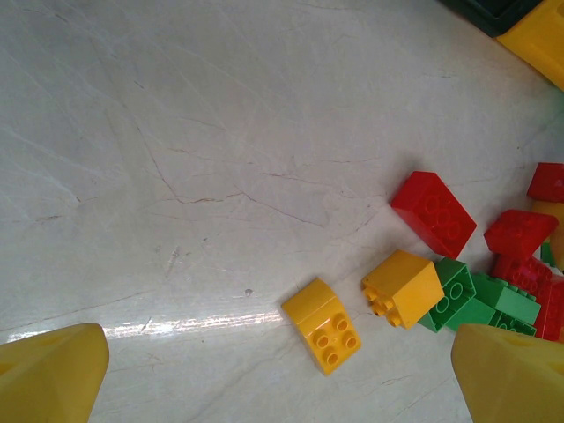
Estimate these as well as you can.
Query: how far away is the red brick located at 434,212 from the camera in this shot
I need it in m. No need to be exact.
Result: It's about 0.24 m away.
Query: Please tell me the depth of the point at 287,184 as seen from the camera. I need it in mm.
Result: The point at 287,184 sits about 209 mm away.
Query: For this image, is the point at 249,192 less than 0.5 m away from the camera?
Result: yes
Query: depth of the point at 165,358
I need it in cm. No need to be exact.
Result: Maybe 20 cm.
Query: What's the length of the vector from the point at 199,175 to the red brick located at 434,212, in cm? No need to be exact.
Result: Estimated: 16 cm.
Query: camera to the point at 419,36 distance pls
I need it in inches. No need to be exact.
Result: I'd estimate 9 in.
